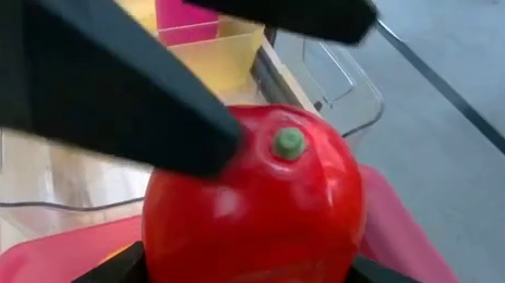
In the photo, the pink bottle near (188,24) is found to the left of the gripper.
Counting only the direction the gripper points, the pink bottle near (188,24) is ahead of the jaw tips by 13.0 inches.
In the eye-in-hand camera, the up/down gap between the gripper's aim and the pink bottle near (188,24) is 3.8 inches up.
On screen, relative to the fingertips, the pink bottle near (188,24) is higher.
